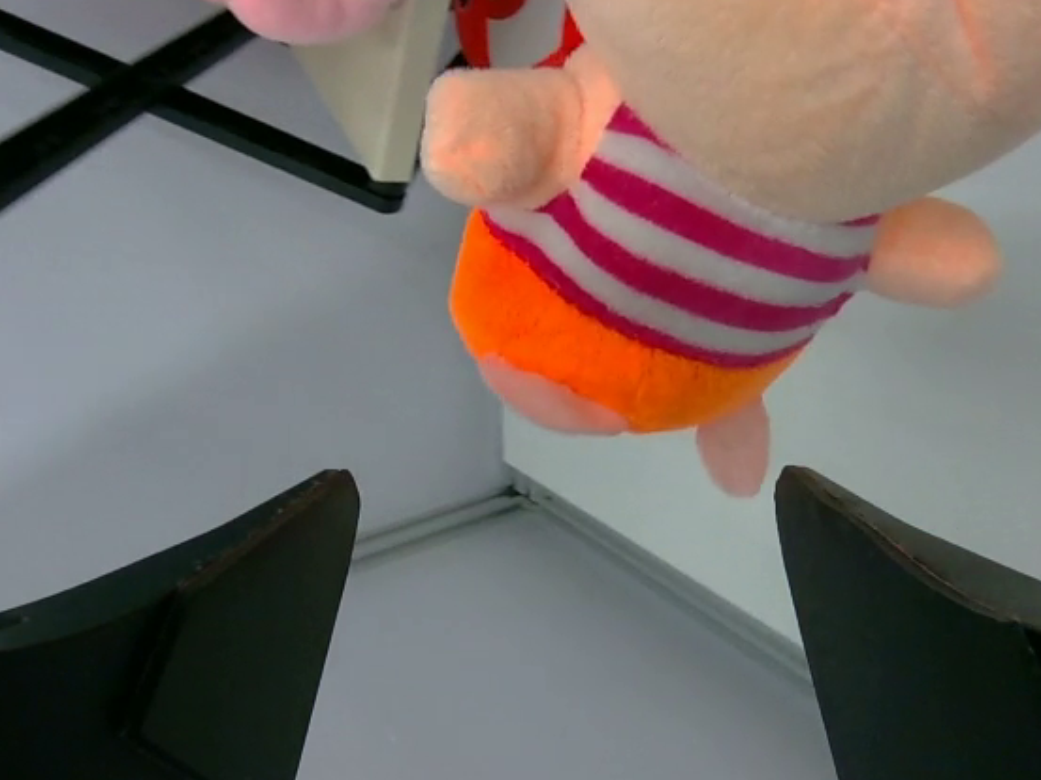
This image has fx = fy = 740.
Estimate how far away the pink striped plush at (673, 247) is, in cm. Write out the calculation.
Real size ≈ 3.1 cm
Edge pixels: (634, 338), (704, 180)
Size in the image = √((704 − 634)² + (338 − 180)²) = 173 px
Distance from the camera = focal length × real size / size in the image = 740 × 3.1 / 173 = 13.3 cm
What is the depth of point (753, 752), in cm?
54.5
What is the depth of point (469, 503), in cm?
85.8
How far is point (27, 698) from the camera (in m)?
0.06
